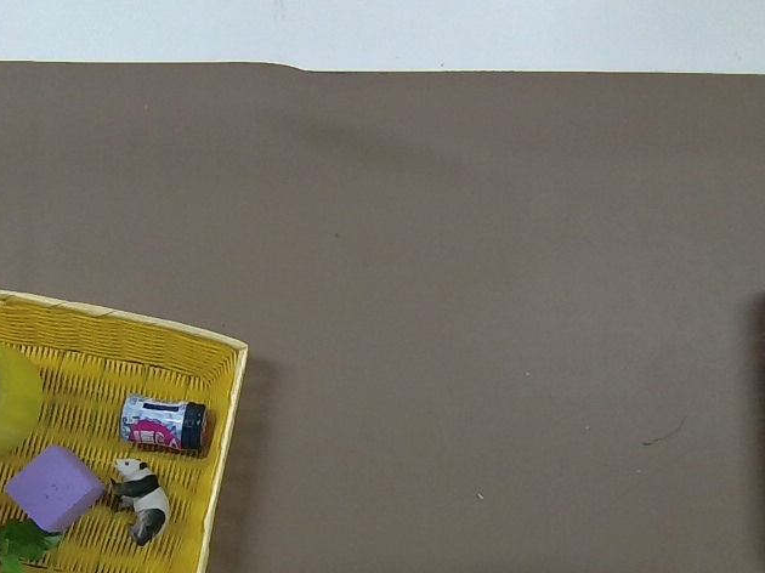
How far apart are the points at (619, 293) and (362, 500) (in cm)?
35.6
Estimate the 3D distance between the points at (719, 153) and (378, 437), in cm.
49.6
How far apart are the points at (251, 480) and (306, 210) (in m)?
0.298
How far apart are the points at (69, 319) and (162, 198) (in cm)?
17.3
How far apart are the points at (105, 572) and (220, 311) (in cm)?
29.4
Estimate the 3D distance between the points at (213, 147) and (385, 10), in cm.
25.3
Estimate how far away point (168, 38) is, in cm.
93.5
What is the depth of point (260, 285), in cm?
89.5
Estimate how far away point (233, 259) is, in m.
0.899
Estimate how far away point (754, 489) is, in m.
0.870
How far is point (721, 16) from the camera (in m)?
0.951
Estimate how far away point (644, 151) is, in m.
0.924
